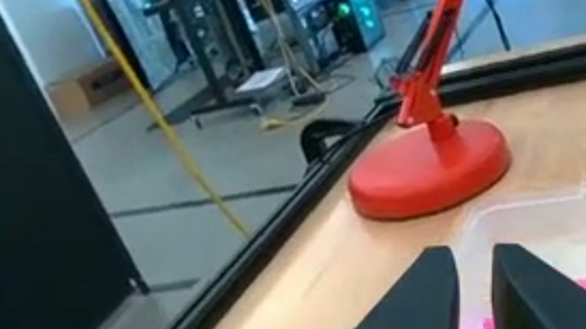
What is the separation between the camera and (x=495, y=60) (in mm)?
832

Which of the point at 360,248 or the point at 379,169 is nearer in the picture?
the point at 360,248

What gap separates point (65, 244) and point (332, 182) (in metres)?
2.231

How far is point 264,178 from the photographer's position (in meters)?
3.593

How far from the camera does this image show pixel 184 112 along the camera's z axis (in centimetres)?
506.6

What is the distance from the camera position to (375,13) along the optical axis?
16.635 feet

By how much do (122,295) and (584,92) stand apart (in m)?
2.531

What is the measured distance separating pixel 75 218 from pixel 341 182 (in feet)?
7.480

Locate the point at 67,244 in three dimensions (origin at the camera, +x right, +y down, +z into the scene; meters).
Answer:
(-0.826, 0.298, 2.757)

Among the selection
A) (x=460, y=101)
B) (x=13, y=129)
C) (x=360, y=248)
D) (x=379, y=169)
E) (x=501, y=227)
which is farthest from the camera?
(x=13, y=129)

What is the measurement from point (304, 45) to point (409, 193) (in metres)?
4.310

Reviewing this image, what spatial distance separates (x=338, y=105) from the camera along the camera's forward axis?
13.150 ft

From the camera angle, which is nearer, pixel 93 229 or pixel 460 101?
pixel 460 101

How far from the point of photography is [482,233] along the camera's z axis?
47.3cm

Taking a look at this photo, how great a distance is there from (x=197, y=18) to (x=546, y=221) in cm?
439.4

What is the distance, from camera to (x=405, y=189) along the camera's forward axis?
574mm

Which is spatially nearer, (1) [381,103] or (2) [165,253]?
(1) [381,103]

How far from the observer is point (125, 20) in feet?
16.586

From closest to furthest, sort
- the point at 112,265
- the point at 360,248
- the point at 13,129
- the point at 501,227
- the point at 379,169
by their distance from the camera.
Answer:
the point at 501,227 < the point at 360,248 < the point at 379,169 < the point at 13,129 < the point at 112,265

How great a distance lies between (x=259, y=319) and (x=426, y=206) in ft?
0.529

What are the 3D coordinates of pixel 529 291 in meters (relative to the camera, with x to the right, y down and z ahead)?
(0.029, 0.016, 0.083)

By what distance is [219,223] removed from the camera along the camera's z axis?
10.735ft

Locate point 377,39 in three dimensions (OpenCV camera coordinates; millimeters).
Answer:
(629, -920, 5045)
